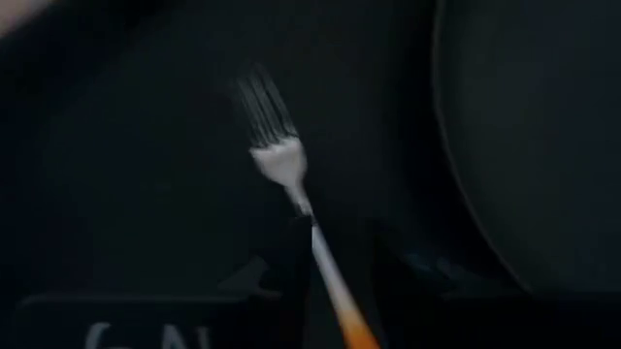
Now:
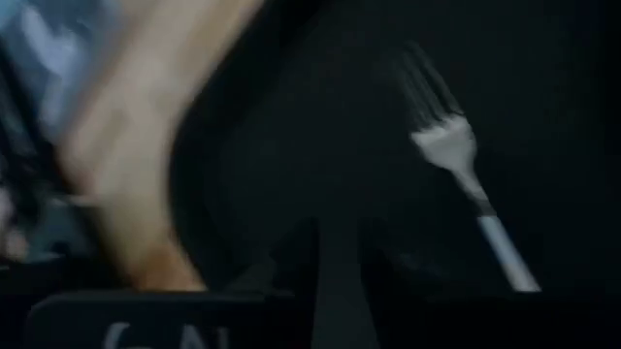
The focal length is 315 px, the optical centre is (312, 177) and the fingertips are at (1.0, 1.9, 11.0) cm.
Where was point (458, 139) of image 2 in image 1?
[291, 157]
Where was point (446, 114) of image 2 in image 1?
[284, 136]
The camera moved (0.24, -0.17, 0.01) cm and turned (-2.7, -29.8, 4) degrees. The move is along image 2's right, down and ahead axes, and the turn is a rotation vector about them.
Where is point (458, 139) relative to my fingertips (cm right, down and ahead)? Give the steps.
Match in image 1: (291, 157)
Lens distortion: small
Corrected for the turn = (291, 157) rotated by (2.7, 29.8, -4) degrees = (464, 134)
Disparity in x = 464 − 458 = 6 px, too small to triangulate
Depth ≈ 14.4 cm
Right of the camera = (x − centre x) × depth / focal length = (458 − 312) × 14.4 / 315 = 6.7 cm
Down from the camera = (y − centre y) × depth / focal length = (139 − 177) × 14.4 / 315 = -1.7 cm
From the fingertips = (right, down, depth) − fingertips = (6.7, -1.7, 14.4) − (1.0, 1.9, 11.0) = (5.7, -3.6, 3.4) cm
Between the fingers? no
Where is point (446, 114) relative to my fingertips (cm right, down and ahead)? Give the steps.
Match in image 1: (284, 136)
Lens distortion: small
Corrected for the turn = (284, 136) rotated by (2.7, 29.8, -4) degrees = (453, 112)
Disparity in x = 453 − 446 = 7 px, too small to triangulate
Depth ≈ 14.7 cm
Right of the camera = (x − centre x) × depth / focal length = (446 − 312) × 14.7 / 315 = 6.3 cm
Down from the camera = (y − centre y) × depth / focal length = (114 − 177) × 14.7 / 315 = -2.9 cm
From the fingertips = (right, down, depth) − fingertips = (6.3, -2.9, 14.7) − (1.0, 1.9, 11.0) = (5.3, -4.8, 3.7) cm
Between the fingers? no
